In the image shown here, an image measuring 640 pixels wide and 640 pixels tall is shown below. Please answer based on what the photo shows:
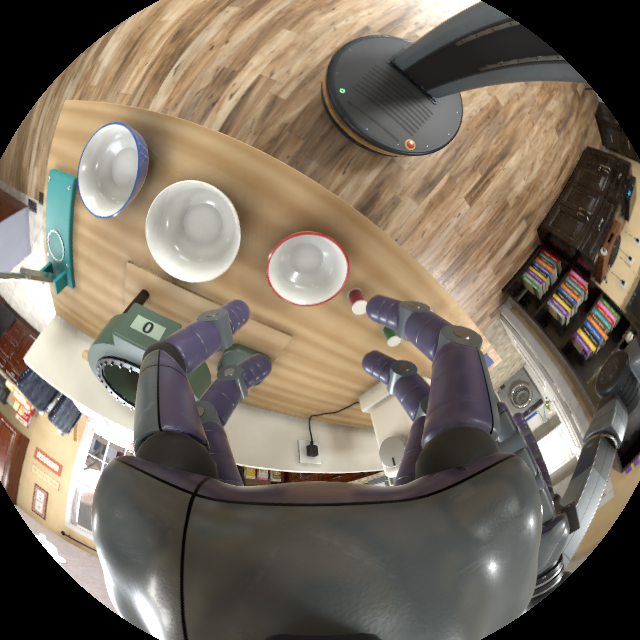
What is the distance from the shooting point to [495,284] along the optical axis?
4.565 feet

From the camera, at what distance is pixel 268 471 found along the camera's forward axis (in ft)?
8.702

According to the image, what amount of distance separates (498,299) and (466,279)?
1.914 ft

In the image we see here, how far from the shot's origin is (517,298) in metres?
1.419

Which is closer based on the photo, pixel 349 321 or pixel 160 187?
pixel 160 187

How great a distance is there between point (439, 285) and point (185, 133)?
53.3 centimetres

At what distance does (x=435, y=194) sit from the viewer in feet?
3.105

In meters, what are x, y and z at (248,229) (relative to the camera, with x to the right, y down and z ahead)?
(-0.110, -0.140, 0.300)

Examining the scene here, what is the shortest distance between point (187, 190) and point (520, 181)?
6.184 feet

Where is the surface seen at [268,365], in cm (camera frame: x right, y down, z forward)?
(-3.8, 3.4, 15.4)

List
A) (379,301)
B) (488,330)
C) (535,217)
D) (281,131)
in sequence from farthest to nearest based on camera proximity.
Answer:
1. (488,330)
2. (535,217)
3. (281,131)
4. (379,301)

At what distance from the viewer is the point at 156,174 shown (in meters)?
0.210

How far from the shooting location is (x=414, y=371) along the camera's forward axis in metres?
0.131

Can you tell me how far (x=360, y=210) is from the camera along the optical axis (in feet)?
3.299

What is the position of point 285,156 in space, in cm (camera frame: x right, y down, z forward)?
(-16.1, -76.1, 79.5)

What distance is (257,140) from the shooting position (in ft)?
2.372

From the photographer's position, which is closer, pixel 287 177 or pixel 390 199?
pixel 287 177

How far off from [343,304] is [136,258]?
418 millimetres

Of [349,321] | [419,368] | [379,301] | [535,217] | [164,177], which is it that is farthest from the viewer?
[535,217]

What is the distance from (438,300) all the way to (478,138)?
1.237 m

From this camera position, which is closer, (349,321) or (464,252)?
(349,321)

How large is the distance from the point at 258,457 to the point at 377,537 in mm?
654

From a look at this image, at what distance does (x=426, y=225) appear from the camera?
1071mm
